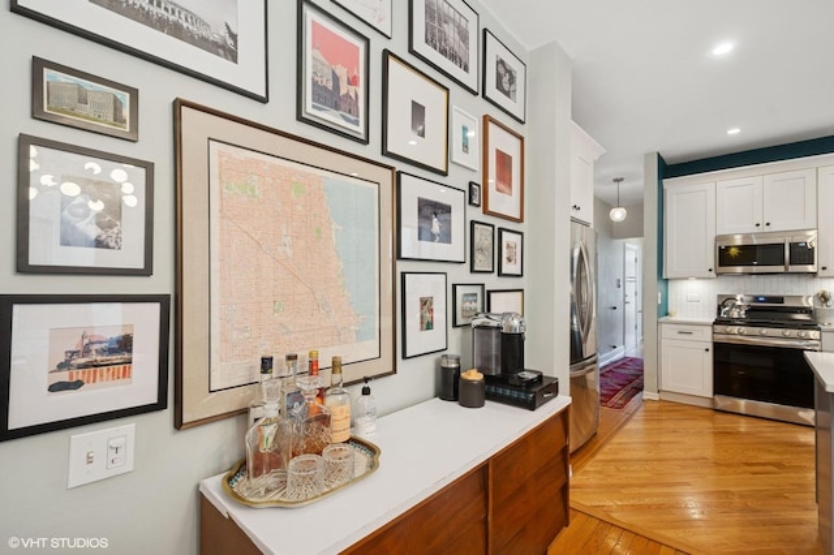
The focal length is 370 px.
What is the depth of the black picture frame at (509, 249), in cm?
226.2
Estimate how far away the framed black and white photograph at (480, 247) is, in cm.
204.5
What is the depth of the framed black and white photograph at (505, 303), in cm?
220.9
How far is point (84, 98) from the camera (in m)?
0.861
